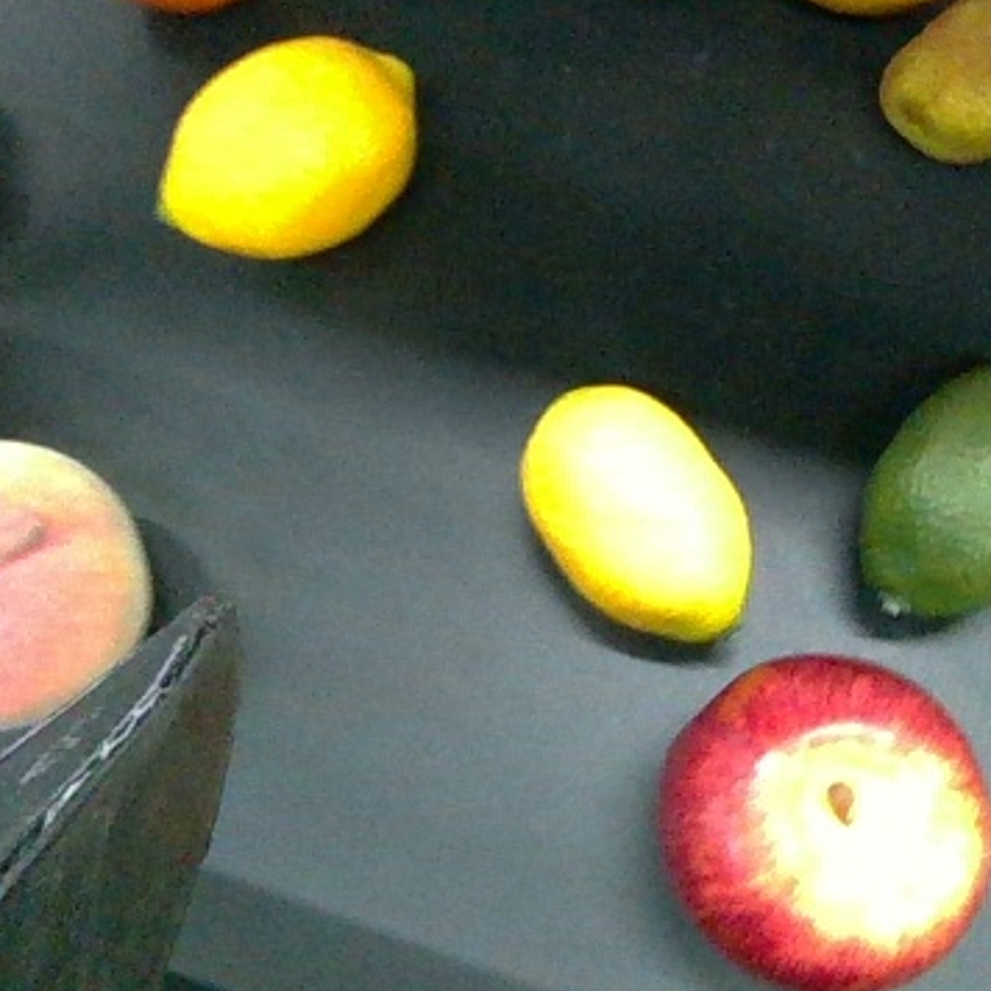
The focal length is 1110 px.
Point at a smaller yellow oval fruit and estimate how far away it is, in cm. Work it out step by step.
Pixel: (636, 510)
Edges: (552, 401), (726, 632)
Span in pixels = √((726 − 552)² + (632 − 401)²) = 289 px
Actual span ≈ 8.6 cm
Depth = focal length × actual span ÷ span in pixels = 1110 × 8.6 ÷ 289 = 33.0 cm
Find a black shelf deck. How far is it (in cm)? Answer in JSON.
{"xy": [541, 271], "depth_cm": 39.5}
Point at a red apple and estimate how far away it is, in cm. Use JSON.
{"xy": [830, 819], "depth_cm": 26.9}
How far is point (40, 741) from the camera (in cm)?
7.8
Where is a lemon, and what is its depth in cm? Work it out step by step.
Pixel: (290, 143)
Edges: (181, 120), (410, 177)
Span in pixels = √((410 − 181)² + (177 − 120)²) = 236 px
Actual span ≈ 7.4 cm
Depth = focal length × actual span ÷ span in pixels = 1110 × 7.4 ÷ 236 = 34.8 cm
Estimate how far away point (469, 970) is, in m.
0.306
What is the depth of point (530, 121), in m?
0.421
